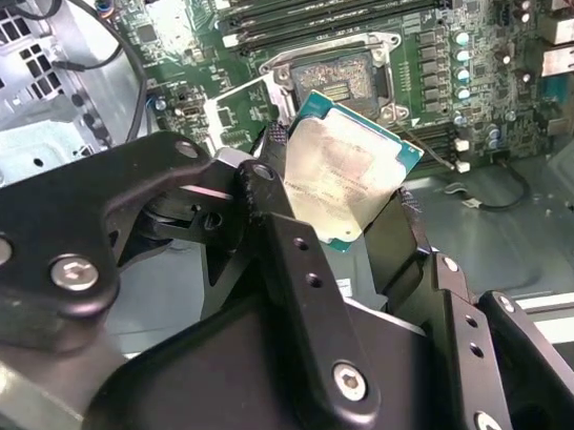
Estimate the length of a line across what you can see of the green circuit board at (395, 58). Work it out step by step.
True span ~ 27.8 cm
Edge pixels: (143, 58), (547, 58)
Span in the image = 547 - 143 = 404 px
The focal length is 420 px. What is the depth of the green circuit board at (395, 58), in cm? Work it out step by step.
Distance = focal length * true span / span in the image = 420 * 27.8 / 404 = 28.9 cm
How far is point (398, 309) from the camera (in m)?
0.117
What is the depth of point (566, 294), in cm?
22.6
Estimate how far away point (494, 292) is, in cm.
11.4
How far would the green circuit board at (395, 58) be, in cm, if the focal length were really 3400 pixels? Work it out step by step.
Distance = focal length * true span / span in the image = 3400 * 27.8 / 404 = 234.0 cm
